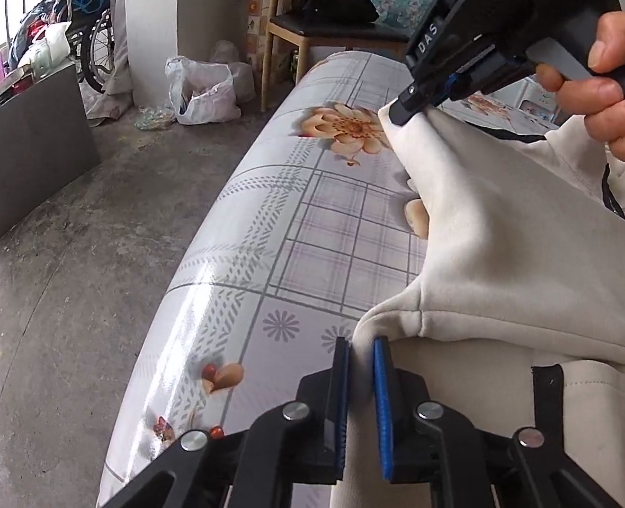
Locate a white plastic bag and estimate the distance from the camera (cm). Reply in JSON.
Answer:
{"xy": [202, 93], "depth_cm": 112.1}

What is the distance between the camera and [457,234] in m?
0.147

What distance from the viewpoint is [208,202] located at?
0.883m

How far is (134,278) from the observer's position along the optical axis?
707 mm

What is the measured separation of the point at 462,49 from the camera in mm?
135

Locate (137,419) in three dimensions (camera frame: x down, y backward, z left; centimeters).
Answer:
(6.7, -11.0, 7.6)

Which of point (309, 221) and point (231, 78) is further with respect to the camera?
point (231, 78)

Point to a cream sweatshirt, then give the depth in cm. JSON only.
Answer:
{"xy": [542, 252], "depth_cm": 15.7}

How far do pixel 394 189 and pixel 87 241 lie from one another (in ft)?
2.929

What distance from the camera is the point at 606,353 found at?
0.114 metres

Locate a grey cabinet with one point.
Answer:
[22,157]

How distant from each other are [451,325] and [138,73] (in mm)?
1547

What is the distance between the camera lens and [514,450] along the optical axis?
2.16 inches

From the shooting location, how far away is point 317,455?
0.215ft

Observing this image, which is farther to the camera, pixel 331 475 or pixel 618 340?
pixel 618 340

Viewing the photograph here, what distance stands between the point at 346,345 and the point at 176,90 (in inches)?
51.57

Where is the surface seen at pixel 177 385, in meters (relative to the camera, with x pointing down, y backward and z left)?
(0.051, -0.116, 0.056)

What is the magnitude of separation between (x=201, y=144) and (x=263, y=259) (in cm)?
105.9

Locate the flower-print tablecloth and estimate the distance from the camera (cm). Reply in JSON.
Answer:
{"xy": [313, 243], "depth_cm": 16.5}

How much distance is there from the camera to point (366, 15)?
905 millimetres

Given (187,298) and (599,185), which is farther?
(599,185)

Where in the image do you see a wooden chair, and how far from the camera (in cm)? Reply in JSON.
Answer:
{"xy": [310, 28], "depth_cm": 79.5}
